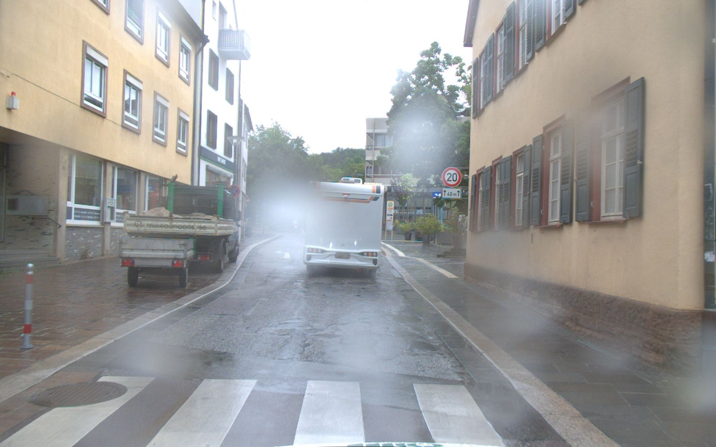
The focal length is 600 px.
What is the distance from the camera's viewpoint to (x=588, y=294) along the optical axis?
27.3ft

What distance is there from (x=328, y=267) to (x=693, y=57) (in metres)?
12.0

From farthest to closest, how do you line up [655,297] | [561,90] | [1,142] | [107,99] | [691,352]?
[107,99] → [1,142] → [561,90] → [655,297] → [691,352]

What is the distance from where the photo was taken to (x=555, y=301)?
9713mm

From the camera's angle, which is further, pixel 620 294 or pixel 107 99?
pixel 107 99

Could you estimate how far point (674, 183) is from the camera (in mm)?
6353

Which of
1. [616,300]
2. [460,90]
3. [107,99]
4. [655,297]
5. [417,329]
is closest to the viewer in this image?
[655,297]

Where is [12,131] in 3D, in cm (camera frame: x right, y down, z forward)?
(-857, -206, 1470)

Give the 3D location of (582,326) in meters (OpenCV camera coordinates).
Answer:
(3.08, 1.43, 8.50)

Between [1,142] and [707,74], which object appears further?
[1,142]

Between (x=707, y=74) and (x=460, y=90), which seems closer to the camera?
(x=707, y=74)

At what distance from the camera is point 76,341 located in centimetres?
679

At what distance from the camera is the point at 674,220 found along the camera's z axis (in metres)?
6.34

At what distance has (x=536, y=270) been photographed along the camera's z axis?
10978 millimetres

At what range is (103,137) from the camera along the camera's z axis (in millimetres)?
19755

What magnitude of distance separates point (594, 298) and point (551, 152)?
3.22 metres

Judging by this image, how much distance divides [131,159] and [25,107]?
6947 millimetres

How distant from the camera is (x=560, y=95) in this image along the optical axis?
9977 millimetres

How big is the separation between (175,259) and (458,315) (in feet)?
18.9

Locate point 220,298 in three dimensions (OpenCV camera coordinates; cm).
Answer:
(-282, 147, 1184)

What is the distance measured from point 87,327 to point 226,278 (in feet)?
26.4

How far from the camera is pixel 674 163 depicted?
6.35 m

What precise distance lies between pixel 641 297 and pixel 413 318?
155 inches
